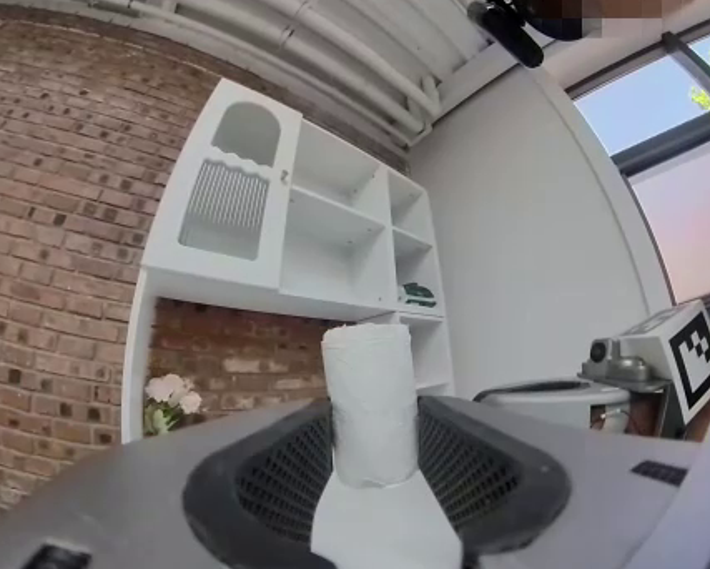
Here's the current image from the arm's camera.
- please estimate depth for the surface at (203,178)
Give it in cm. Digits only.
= 56.7
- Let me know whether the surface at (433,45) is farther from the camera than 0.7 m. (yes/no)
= yes
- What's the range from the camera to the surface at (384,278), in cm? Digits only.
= 94.0
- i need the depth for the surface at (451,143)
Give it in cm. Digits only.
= 158.6
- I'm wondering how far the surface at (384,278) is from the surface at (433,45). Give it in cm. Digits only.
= 177.9
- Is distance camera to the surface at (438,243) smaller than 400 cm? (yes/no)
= yes
